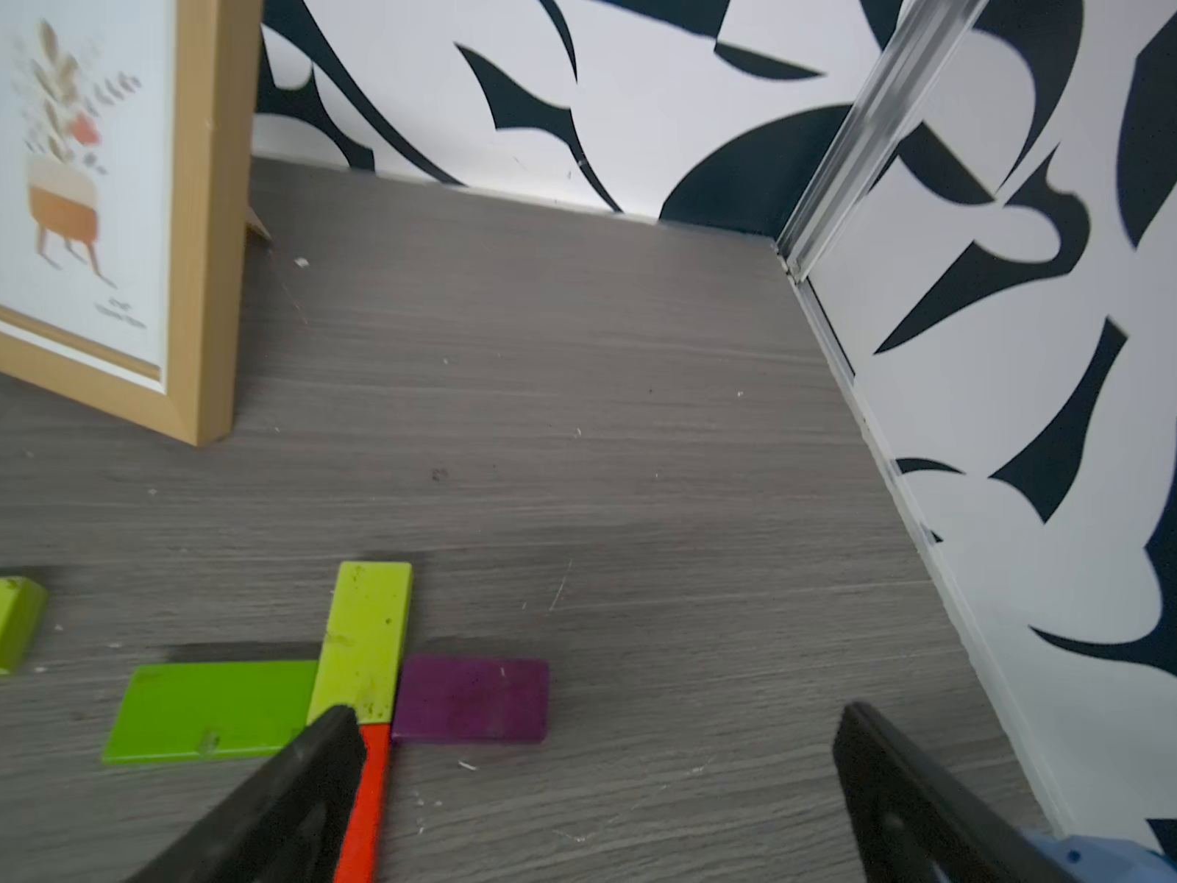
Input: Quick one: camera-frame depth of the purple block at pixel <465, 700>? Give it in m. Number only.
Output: 0.198
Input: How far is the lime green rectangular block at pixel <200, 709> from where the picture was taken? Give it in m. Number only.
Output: 0.175
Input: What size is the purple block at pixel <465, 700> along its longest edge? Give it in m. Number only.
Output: 0.059
